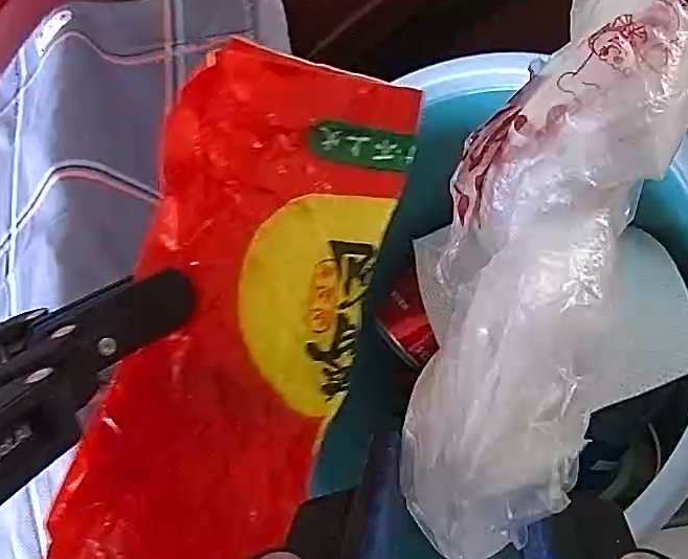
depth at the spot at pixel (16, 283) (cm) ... 35.9
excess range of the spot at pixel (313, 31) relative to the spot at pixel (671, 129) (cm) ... 37.7
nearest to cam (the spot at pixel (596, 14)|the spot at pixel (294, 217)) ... spot at pixel (596, 14)
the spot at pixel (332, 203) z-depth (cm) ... 21.0
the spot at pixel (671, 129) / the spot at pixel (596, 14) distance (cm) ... 2.9
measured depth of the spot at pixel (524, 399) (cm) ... 9.6
